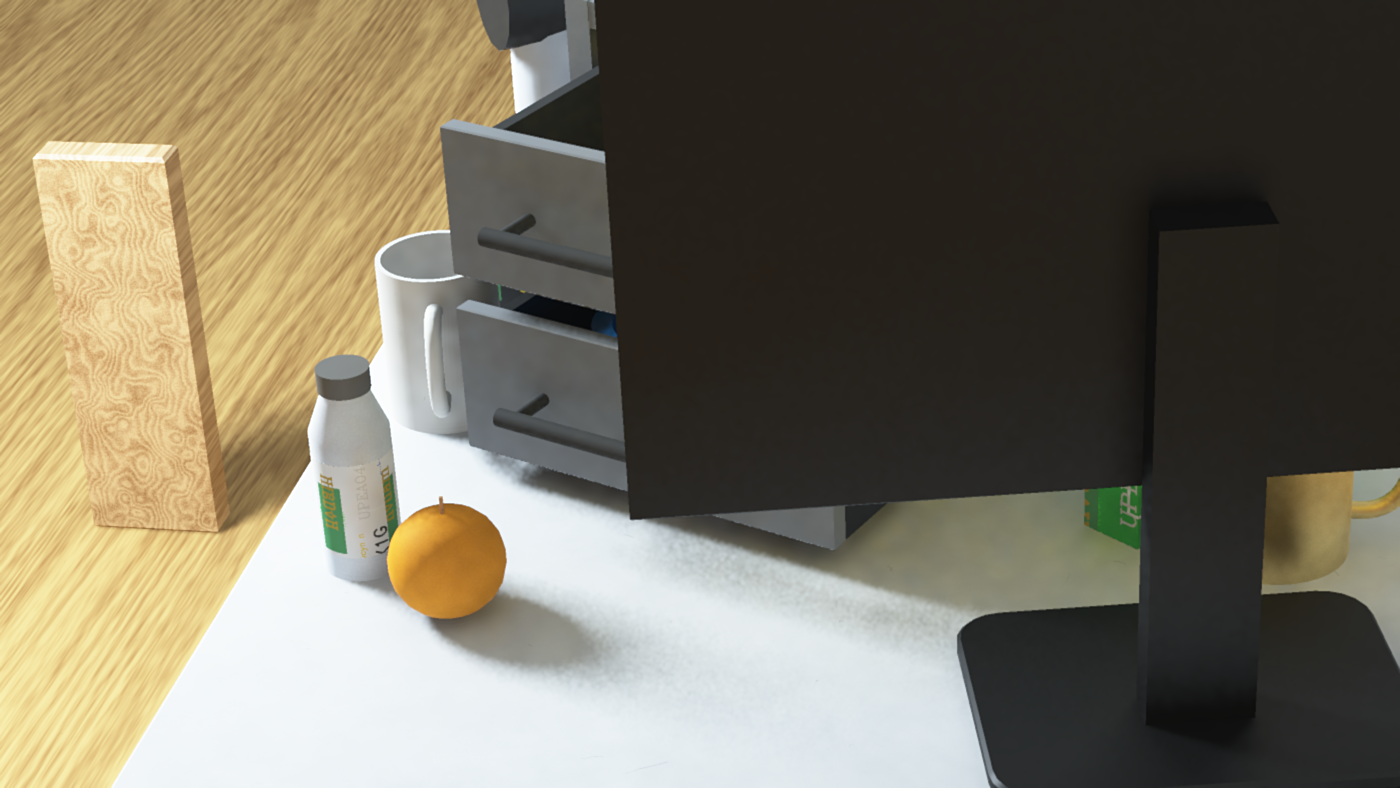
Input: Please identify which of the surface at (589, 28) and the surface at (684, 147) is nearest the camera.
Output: The surface at (684, 147)
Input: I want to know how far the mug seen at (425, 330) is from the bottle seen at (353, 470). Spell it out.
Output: Fifteen centimetres
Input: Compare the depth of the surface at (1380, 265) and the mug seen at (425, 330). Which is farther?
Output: The mug seen at (425, 330)
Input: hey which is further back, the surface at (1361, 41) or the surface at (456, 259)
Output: The surface at (456, 259)
